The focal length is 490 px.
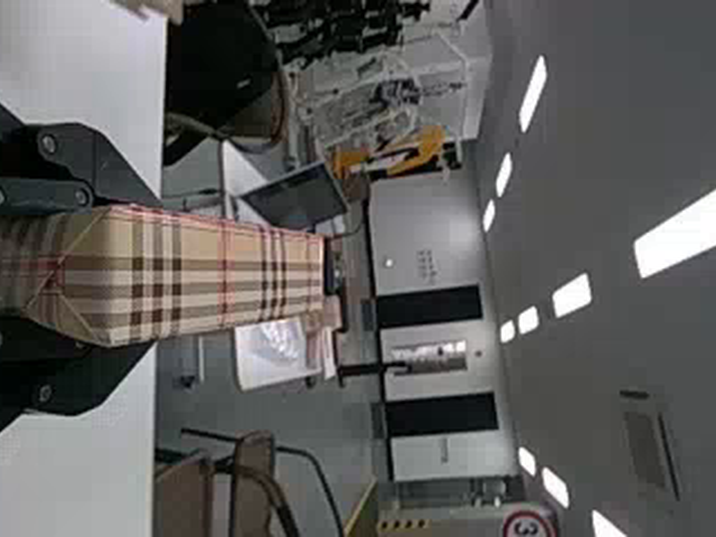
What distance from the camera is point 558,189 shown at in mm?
5247

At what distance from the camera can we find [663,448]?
339.6 centimetres

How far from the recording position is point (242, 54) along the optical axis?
1.353 m

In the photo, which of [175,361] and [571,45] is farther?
[571,45]

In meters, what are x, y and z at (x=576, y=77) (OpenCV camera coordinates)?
(1.976, -1.737, 4.367)

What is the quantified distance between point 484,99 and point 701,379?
6515 millimetres

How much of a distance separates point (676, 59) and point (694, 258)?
1159mm

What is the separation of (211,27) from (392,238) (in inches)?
342.81

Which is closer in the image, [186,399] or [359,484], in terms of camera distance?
[186,399]

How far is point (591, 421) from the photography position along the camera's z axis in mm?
4914

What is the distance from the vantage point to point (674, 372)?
10.386ft

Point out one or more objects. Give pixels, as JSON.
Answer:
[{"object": "plaid box", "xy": [202, 276]}]

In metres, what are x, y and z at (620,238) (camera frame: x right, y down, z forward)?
(2.066, -0.238, 3.798)

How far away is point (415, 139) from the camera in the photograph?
621.7cm

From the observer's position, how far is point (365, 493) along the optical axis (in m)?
7.048

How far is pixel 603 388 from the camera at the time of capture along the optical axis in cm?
449.3

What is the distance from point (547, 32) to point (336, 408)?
477.7 centimetres
